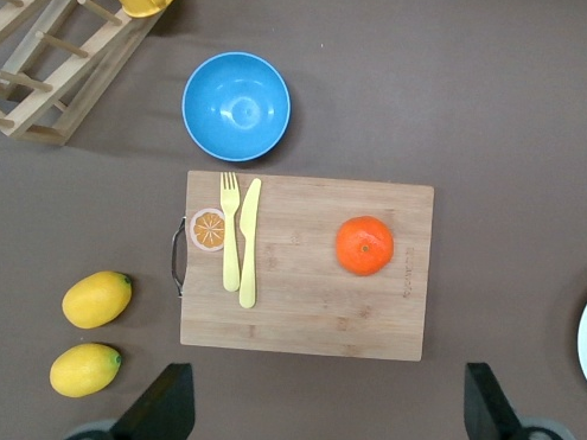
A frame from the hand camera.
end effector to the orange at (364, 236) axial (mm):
395
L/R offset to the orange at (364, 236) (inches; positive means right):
+0.6
